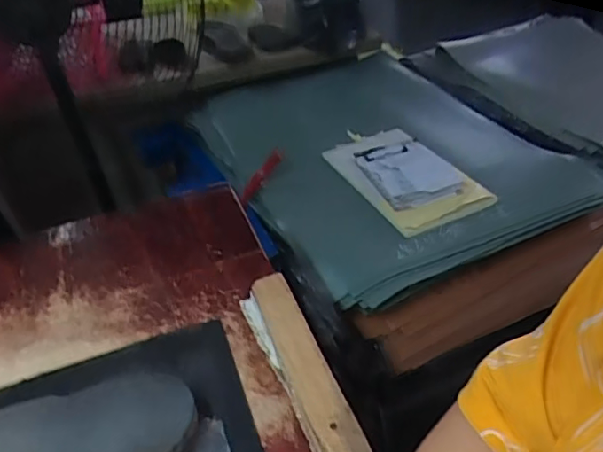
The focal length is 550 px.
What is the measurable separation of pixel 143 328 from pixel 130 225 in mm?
181

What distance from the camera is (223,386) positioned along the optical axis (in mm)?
486

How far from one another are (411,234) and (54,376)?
2.195ft

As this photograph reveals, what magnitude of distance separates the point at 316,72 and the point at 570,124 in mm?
857

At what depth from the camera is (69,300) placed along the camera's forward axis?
23.71 inches

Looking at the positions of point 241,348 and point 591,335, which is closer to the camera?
point 591,335

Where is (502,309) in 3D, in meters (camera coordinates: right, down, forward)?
(0.364, 0.152, 0.983)

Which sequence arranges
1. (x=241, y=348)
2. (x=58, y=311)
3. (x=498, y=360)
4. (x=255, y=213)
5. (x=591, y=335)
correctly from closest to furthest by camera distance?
(x=591, y=335) < (x=498, y=360) < (x=241, y=348) < (x=58, y=311) < (x=255, y=213)

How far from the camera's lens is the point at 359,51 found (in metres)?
1.93

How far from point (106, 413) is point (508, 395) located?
0.30m

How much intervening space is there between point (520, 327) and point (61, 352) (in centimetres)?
78.1

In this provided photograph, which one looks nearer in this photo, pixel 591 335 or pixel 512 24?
pixel 591 335

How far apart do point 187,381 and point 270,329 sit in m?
0.09

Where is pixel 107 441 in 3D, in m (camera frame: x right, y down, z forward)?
(-0.145, 0.162, 0.425)

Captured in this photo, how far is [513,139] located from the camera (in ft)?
4.20

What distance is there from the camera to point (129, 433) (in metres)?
0.43

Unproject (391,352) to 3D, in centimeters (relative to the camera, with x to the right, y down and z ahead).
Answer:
(15.4, 21.6, 93.9)

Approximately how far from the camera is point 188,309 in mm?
575

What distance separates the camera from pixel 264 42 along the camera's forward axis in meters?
1.76

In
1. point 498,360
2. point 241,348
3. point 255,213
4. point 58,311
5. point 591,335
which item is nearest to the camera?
point 591,335

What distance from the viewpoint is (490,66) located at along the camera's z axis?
69.69 inches

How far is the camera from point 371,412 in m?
1.02

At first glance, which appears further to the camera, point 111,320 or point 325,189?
point 325,189
